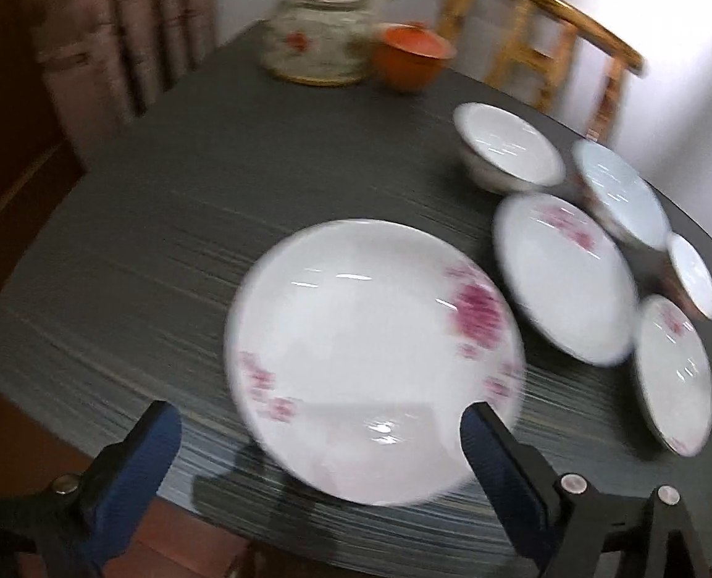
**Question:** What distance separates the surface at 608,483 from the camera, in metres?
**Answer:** 0.234 metres

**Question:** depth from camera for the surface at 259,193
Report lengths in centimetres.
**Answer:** 29.2 centimetres

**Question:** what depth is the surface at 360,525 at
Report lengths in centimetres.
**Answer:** 19.2 centimetres

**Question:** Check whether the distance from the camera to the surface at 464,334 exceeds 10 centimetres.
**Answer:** yes

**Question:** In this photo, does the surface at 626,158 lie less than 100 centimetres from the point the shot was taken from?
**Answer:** yes

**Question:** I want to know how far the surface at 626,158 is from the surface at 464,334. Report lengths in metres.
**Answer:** 0.736 metres

